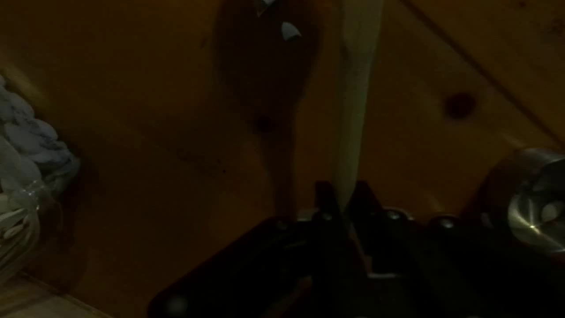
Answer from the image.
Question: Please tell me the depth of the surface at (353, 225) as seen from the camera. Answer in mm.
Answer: 160 mm

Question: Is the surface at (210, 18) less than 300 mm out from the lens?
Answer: yes

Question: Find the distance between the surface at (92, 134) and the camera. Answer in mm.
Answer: 208 mm

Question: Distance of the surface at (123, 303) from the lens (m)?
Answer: 0.254 m

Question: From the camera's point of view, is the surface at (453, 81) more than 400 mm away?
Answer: no

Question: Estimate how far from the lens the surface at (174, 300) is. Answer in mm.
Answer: 85 mm

